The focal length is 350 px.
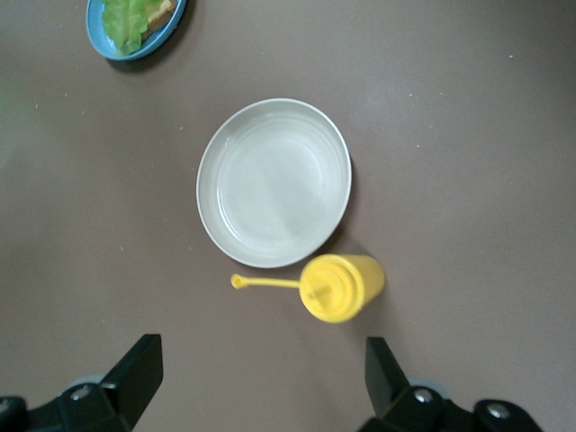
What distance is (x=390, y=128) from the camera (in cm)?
38.1

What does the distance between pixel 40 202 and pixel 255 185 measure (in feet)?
1.393

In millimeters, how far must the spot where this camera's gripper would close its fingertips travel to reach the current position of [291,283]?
236

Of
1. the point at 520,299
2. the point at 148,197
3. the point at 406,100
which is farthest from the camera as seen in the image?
the point at 148,197

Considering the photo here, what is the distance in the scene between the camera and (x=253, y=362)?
1.351ft

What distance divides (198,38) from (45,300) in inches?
19.02

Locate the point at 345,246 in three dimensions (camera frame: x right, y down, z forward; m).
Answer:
(0.060, 0.032, 0.384)

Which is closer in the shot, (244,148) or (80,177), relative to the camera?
(244,148)

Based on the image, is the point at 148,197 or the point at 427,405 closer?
the point at 427,405

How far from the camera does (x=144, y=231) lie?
0.501 metres

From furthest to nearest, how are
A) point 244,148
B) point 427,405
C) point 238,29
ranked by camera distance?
1. point 238,29
2. point 244,148
3. point 427,405

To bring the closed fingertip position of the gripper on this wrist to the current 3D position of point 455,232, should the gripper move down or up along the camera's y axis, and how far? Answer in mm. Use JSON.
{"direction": "up", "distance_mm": 45}

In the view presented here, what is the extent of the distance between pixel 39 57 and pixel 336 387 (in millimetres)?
748

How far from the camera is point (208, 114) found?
47.7cm

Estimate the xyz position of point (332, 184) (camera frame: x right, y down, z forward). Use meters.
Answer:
(0.047, -0.036, 0.384)

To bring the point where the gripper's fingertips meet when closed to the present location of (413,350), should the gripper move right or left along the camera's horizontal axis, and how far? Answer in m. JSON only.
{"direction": "right", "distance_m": 0.133}

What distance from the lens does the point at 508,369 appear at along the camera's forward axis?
0.313m

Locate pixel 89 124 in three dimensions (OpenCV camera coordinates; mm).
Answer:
(-330, -153, 568)

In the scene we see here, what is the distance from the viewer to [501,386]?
31.3cm

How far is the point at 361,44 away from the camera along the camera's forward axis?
0.404 m

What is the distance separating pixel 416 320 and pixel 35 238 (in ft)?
2.029

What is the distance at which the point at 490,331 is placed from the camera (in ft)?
1.054

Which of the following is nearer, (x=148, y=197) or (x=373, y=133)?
(x=373, y=133)

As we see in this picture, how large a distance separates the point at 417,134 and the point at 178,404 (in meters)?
0.439

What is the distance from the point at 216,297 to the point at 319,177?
19.9 centimetres

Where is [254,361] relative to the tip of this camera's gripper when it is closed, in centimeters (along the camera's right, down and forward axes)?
(-3.2, 11.1, 24.8)

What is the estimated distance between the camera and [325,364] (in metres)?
0.378
